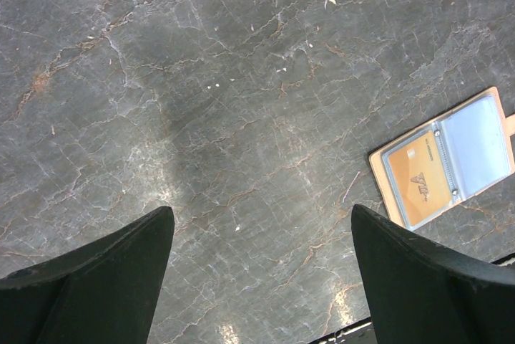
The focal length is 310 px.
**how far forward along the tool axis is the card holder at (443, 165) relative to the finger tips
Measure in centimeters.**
roughly 13 cm

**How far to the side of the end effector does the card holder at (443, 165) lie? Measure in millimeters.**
right by 188 mm

